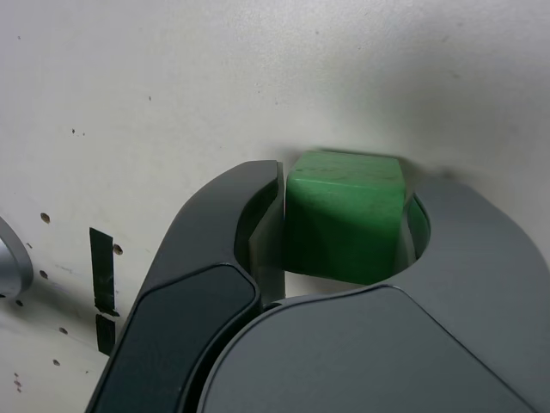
[request] For this image, determine the depth of the point at <210, 93>. Round it.
[reply] 0.16 meters
[request] What depth does the camera see the point at <443, 105> at? Round it.
[reply] 0.13 meters
[request] Distance, the point at <70, 228> to the point at <448, 126>? Round it.
[reply] 0.26 meters
[request] Give me the range from the camera to the point at <448, 126>. Round it.
[reply] 0.14 meters
[request] Which one is more distant from the lens: the point at <534, 34> or the point at <70, 228>?
[reply] the point at <70, 228>
[request] What's the difference between how far the point at <84, 357> is and how far the point at <186, 28> is from the camera? Round it.
[reply] 0.19 meters
